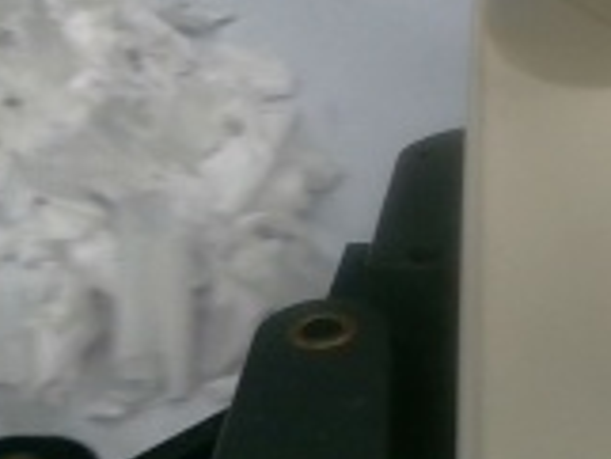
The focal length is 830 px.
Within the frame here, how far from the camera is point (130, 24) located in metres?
0.25

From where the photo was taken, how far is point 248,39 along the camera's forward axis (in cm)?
24.5

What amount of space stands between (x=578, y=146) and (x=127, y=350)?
0.374ft

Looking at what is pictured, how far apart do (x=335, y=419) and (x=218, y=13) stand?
8.14 inches

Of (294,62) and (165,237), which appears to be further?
(294,62)

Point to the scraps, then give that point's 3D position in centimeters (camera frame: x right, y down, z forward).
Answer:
(43, 195), at (-5.8, -0.8, 20.8)

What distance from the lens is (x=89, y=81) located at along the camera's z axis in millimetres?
234

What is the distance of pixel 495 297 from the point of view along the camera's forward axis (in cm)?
7.8

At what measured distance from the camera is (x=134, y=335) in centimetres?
18.0

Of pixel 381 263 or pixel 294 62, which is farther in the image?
pixel 294 62

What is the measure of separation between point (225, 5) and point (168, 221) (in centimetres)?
8.8

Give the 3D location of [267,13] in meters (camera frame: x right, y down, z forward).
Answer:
(-0.010, -0.065, 0.253)

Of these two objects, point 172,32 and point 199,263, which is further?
point 172,32

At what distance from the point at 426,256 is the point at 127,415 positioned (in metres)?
0.10

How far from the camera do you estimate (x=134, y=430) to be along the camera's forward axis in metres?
0.17

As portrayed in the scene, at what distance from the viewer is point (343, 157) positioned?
20.9 cm

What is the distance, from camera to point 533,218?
0.08 metres

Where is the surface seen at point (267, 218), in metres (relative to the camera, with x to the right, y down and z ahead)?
(-0.008, -0.003, 0.197)
